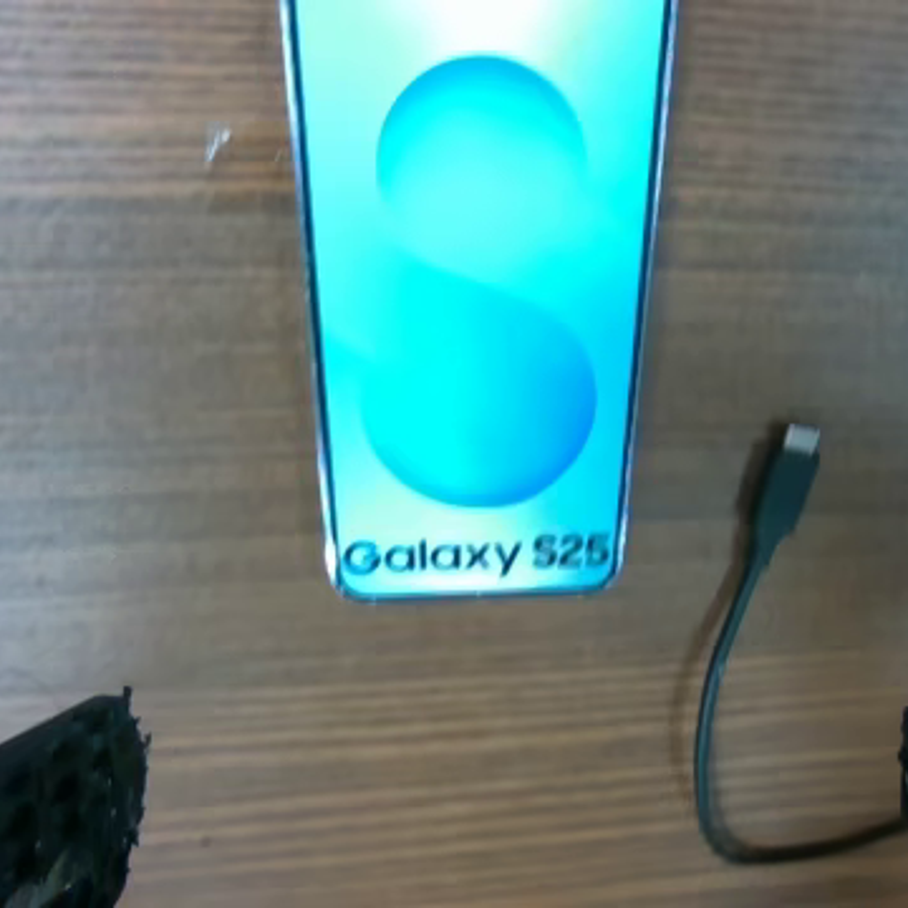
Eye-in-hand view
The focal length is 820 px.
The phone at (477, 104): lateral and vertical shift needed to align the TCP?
Lining the jaws up with the phone requires a translation of 1.1 centimeters left and 6.4 centimeters up.

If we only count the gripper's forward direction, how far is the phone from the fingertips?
Moving straight along its axis, the tool tip reaches the level of the phone after 9.6 centimeters.

